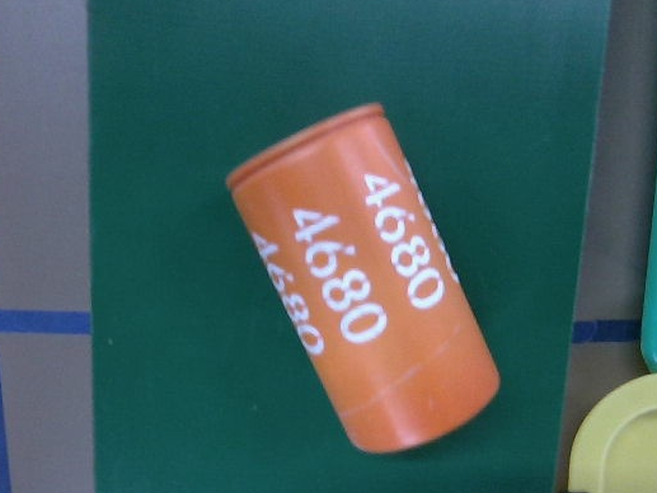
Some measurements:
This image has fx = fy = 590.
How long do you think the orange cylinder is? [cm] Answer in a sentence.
I'd say 8.6 cm.

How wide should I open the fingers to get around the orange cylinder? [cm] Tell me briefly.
4.5 cm

